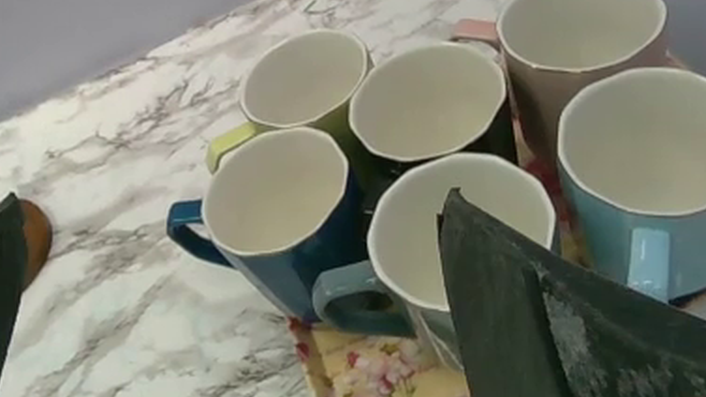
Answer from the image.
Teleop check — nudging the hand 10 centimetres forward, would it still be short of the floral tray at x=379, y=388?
No
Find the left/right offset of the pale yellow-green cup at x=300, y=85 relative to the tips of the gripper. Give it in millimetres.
It comes to 32 millimetres right.
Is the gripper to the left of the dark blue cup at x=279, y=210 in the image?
Yes
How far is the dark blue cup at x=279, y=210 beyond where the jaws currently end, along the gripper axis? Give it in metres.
0.144 metres ahead.
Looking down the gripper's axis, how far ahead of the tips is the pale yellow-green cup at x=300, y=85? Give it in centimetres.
Roughly 23.1 centimetres.
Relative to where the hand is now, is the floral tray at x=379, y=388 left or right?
For the floral tray at x=379, y=388, it's right.
